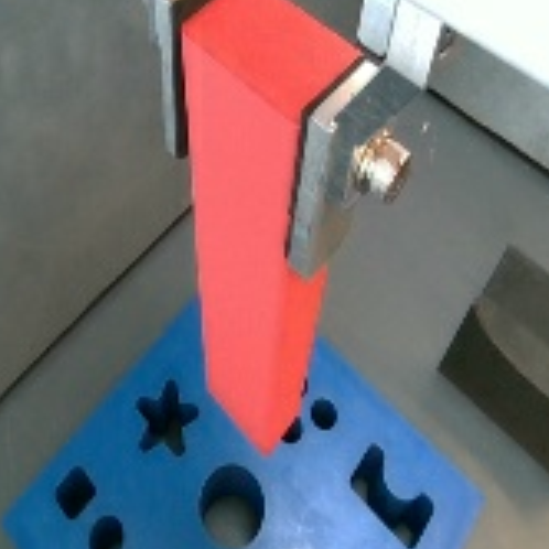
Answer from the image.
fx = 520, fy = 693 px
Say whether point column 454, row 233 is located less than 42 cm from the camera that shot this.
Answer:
No.
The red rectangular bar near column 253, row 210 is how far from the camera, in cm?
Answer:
14 cm.
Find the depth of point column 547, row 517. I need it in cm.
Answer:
40 cm.
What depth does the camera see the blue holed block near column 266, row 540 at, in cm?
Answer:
33 cm.
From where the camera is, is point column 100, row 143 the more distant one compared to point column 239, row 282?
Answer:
Yes.
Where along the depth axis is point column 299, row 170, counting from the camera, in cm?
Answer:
12 cm.
